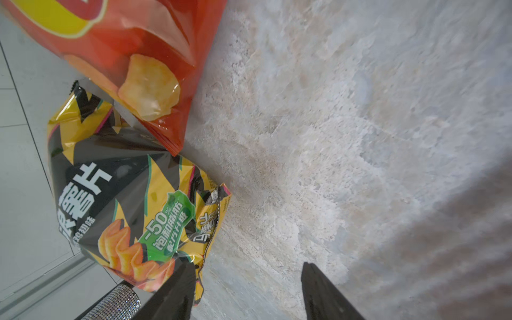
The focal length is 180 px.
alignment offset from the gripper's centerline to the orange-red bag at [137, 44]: 6.0 centimeters left, 9.9 centimeters up
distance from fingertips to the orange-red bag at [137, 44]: 12.7 centimeters
